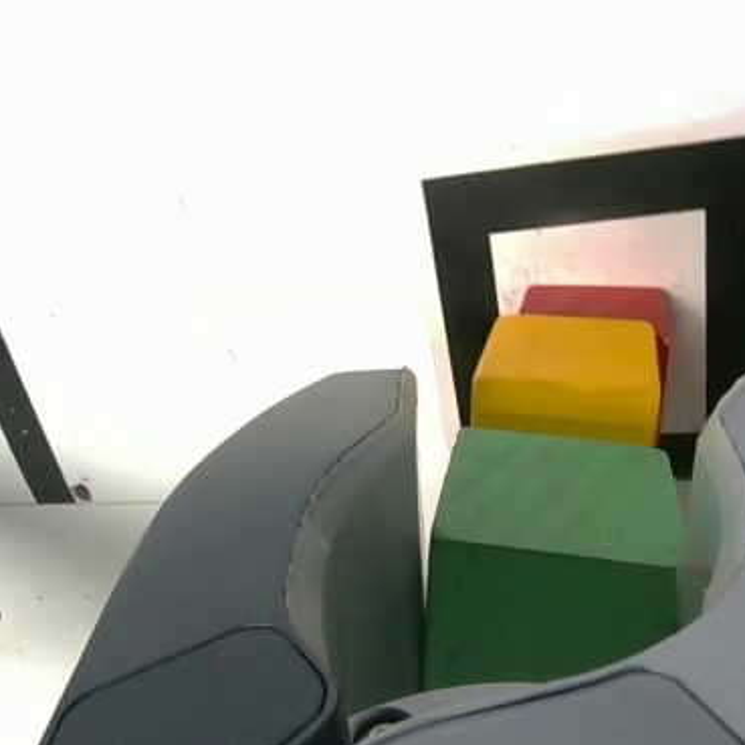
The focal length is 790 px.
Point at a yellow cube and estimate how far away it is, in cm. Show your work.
Location: (554, 374)
Edge pixels: (478, 366), (659, 384)
Size in the image = √((659 - 478)² + (384 - 366)²) = 182 px
Real size ≈ 3.9 cm
Distance = focal length × real size / size in the image = 790 × 3.9 / 182 = 16.9 cm
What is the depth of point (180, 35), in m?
0.230
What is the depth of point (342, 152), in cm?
23.6
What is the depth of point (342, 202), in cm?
24.3
